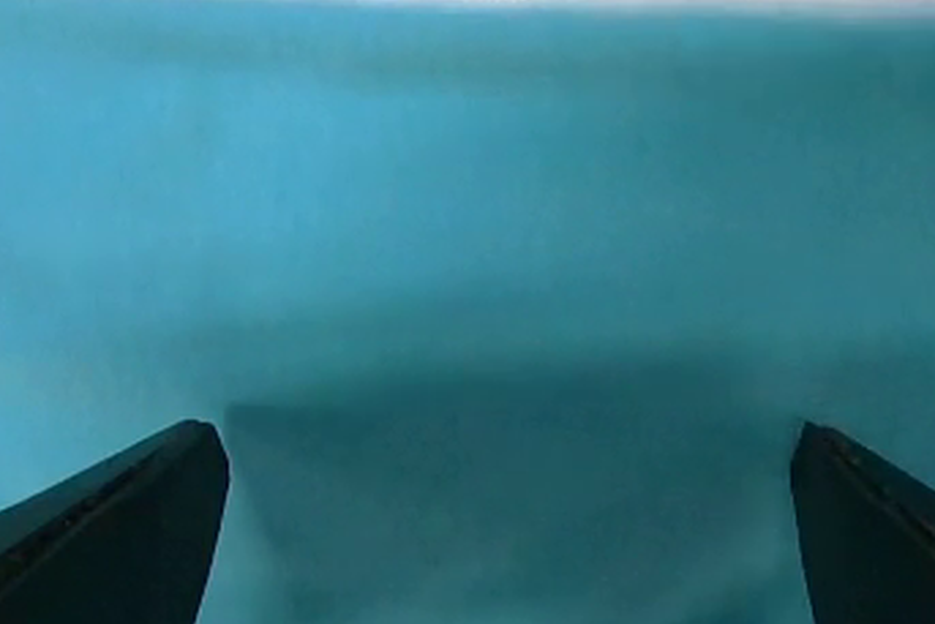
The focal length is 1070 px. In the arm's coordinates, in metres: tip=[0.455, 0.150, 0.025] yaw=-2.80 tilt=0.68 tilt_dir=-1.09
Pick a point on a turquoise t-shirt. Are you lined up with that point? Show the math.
Turquoise t-shirt: pixel (511, 284)
Going straight down, the gripper lands at: (515, 434)
Error right in the picture ≈ -0.001 m
Error up in the picture ≈ 0.023 m
Picture right, in the arm's axes = (cos(yaw), sin(yaw)) = (cos(-2.80), sin(-2.80)) = (-0.942, -0.335)
Picture up, in the arm's axes = (-sin(yaw), cos(yaw)) = (0.335, -0.942)
Move = error right × picture right + error up × picture up = -0.001 × (-0.942, -0.335) + 0.023 × (0.335, -0.942) = (0.009, -0.021) m
Target = tip + move = (0.455, 0.150) + (0.009, -0.021) = (0.464, 0.129) m
Distance to move = √(0.009² + (-0.021)²) = 0.023 m
Lined up (within 0.02 m)? 0.023 ≥ 0.02, so no
